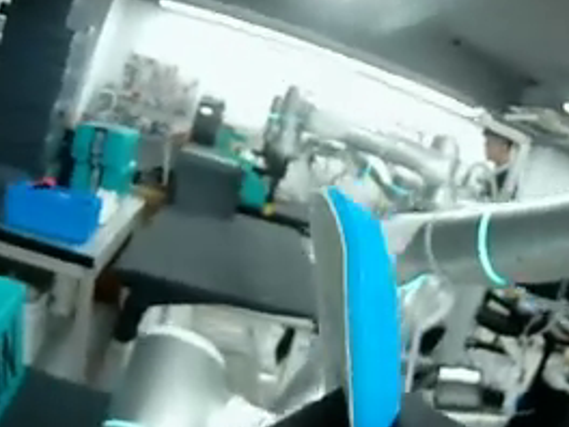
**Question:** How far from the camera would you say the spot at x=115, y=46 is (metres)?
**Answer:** I'd say 4.9 meters.

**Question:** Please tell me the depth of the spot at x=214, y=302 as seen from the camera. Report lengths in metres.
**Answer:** 1.3 meters from the camera.

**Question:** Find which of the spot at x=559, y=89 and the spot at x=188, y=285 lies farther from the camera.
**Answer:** the spot at x=559, y=89

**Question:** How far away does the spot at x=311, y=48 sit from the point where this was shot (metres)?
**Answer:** Depth: 5.0 meters.

